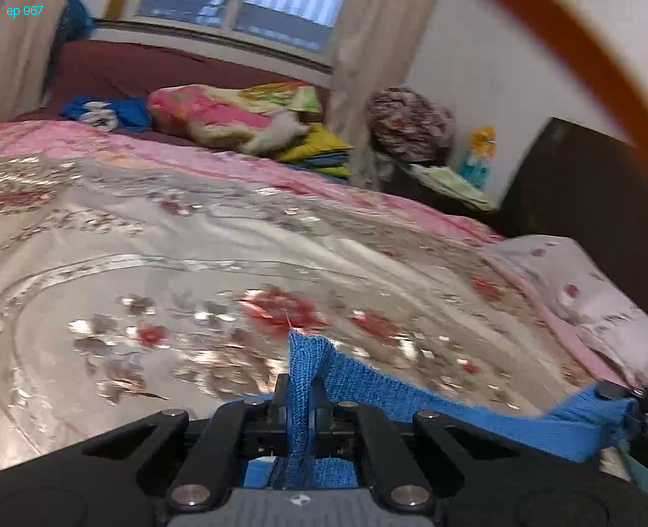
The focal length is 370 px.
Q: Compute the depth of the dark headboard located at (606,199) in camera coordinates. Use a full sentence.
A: The estimated depth of the dark headboard located at (606,199) from the camera is 3.5 feet.
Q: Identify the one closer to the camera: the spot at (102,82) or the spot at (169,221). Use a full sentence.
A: The spot at (102,82) and the spot at (169,221) differ in depth, and the closer of them is the spot at (169,221).
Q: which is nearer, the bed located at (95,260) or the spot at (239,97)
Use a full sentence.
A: Depth-wise, of the bed located at (95,260) and the spot at (239,97), the nearer is the bed located at (95,260).
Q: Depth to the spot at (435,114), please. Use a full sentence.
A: In camera coordinates, the spot at (435,114) has a depth of 6.1 feet.
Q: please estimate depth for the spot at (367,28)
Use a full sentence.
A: The distance from the camera to the spot at (367,28) comes out to 6.0 feet.
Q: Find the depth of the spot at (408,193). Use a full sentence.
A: As far as I can tell, the spot at (408,193) is 5.9 feet from the camera.
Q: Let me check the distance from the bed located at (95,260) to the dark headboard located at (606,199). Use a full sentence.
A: The segment joining the bed located at (95,260) and the dark headboard located at (606,199) has a length of 4.9 feet.
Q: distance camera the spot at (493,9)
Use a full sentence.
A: The depth at the spot at (493,9) is 5.6 feet.
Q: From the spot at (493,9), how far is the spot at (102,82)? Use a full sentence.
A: As the crow flies, the spot at (493,9) to the spot at (102,82) is 7.4 feet.
